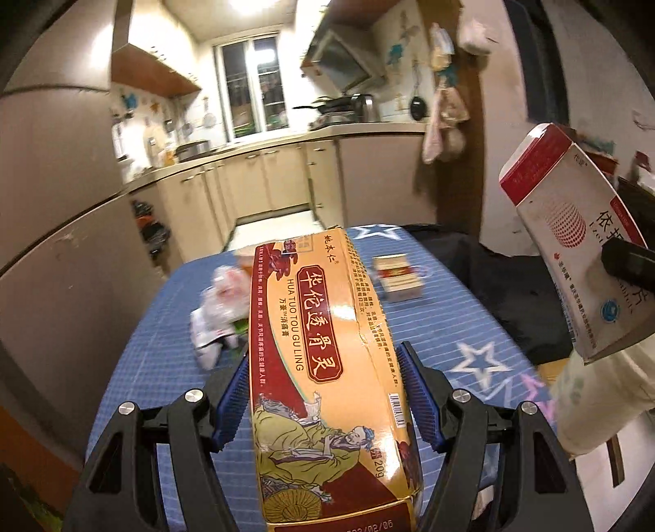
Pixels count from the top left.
Question: is the long orange medicine carton @ (324, 352) nearer to camera compared to pixel (245, 119)
Return JSON.
Answer: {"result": true}

Question: Say which is more distant from the camera: the blue table @ (450, 327) or pixel (175, 148). Return JSON.
Answer: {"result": "pixel (175, 148)"}

Question: If you measured straight from the blue table @ (450, 327) to pixel (245, 119) with a ruler, what would you get in mm? Return JSON.
Answer: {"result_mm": 3092}

Question: Which of pixel (276, 123) and pixel (425, 106) is at the front, depth-wise? Return JSON.
Answer: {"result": "pixel (425, 106)"}

Question: Which one's nearer, pixel (131, 249) or pixel (273, 473)? Return JSON.
Answer: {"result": "pixel (273, 473)"}

Question: Where along the depth axis is pixel (227, 289), counting from the camera in mm? Return JSON.
Answer: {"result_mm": 302}

